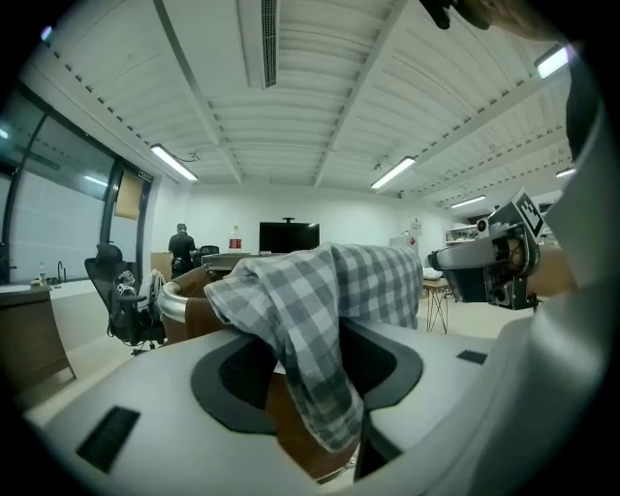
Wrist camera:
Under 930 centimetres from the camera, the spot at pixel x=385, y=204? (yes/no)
Yes
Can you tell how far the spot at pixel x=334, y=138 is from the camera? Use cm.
192.3 centimetres
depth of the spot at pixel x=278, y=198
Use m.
3.367 metres
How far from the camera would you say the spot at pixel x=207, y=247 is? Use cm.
192.4 centimetres
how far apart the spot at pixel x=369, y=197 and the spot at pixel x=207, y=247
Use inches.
152.1 inches
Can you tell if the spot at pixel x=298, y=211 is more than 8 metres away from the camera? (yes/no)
No
